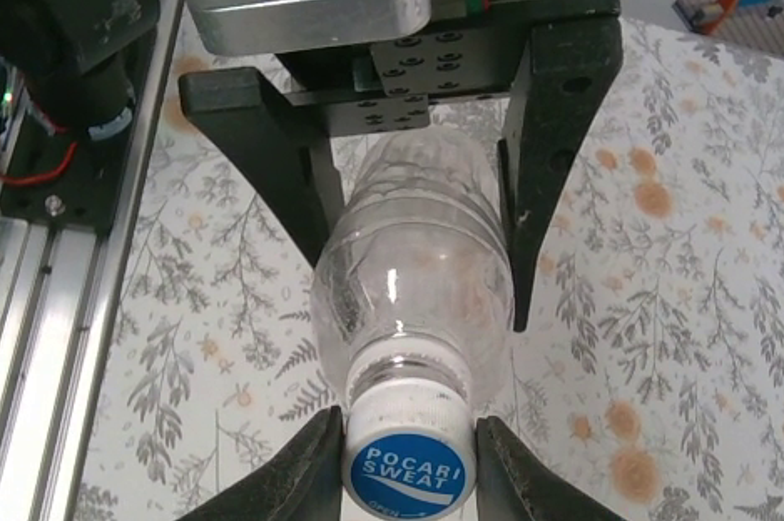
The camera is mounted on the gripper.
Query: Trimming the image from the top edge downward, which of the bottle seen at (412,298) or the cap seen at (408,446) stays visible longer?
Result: the cap
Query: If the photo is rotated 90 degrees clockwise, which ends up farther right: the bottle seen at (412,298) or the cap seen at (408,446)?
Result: the bottle
